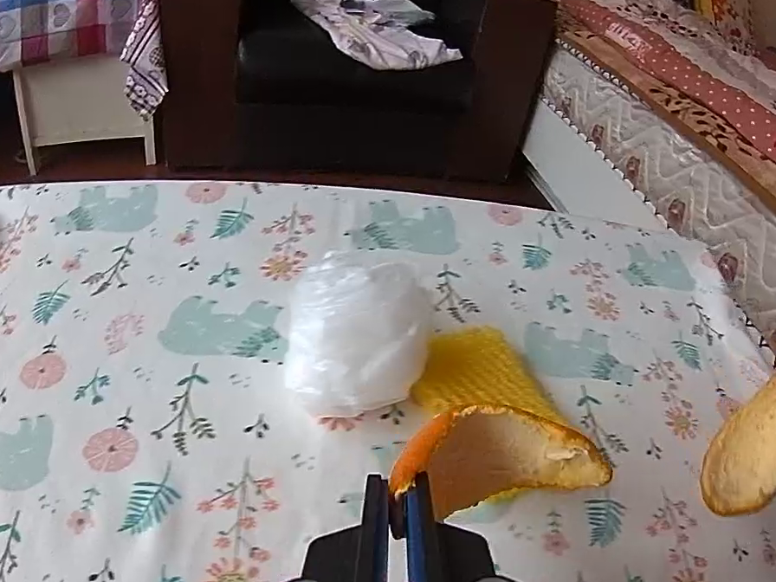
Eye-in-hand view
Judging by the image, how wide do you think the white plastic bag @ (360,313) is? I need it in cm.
Roughly 5.2 cm.
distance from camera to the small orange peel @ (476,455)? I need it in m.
I'd estimate 0.141 m.
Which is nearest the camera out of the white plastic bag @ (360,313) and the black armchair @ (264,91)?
The white plastic bag is in front.
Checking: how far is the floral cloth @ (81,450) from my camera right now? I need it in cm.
It's 18.4 cm away.
